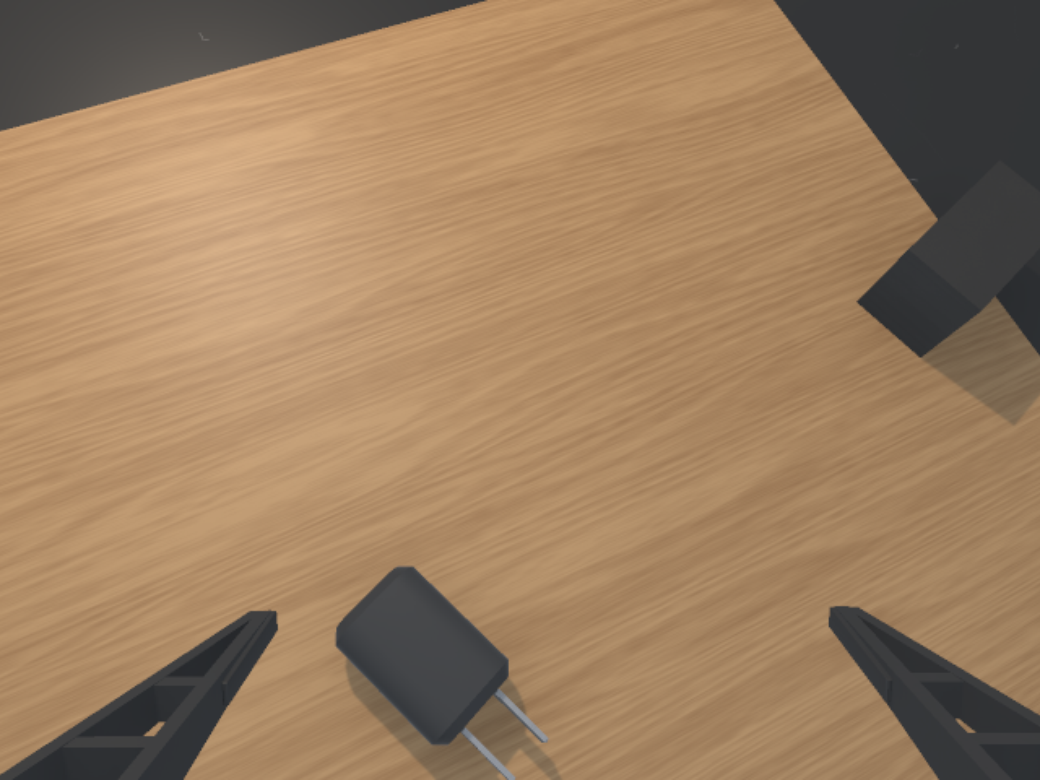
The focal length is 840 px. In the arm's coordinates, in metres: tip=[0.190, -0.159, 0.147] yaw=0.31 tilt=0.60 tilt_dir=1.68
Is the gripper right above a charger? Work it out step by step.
Charger: pixel (426, 658)
Where the gripper would land if it went straight down: (508, 658)
Error right in the picture ≈ -0.023 m
Error up in the picture ≈ -0.002 m
Picture right, in the arm's axes = (cos(yaw), sin(yaw)) = (cos(0.31), sin(0.31)) = (0.952, 0.305)
Picture up, in the arm's axes = (-sin(yaw), cos(yaw)) = (-0.305, 0.952)
Move = error right × picture right + error up × picture up = -0.023 × (0.952, 0.305) + (-0.002) × (-0.305, 0.952) = (-0.021, -0.009) m
New position = tip + move = (0.190, -0.159) + (-0.021, -0.009) = (0.169, -0.168) m
Length of the move = √((-0.021)² + (-0.009)²) = 0.023 m
Lined up (within 0.02 m)? 0.023 ≥ 0.02, so no
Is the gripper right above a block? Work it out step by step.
Block: pixel (962, 260)
Where the gripper would land if it went straight down: (508, 658)
Error right in the picture ≈ 0.141 m
Error up in the picture ≈ 0.118 m
Picture right, in the arm's axes = (cos(yaw), sin(yaw)) = (cos(0.31), sin(0.31)) = (0.952, 0.305)
Picture up, in the arm's axes = (-sin(yaw), cos(yaw)) = (-0.305, 0.952)
Move = error right × picture right + error up × picture up = 0.141 × (0.952, 0.305) + 0.118 × (-0.305, 0.952) = (0.098, 0.155) m
New position = tip + move = (0.190, -0.159) + (0.098, 0.155) = (0.288, -0.004) m
Length of the move = √(0.098² + 0.155²) = 0.183 m
Lined up (within 0.02 m)? 0.183 ≥ 0.02, so no
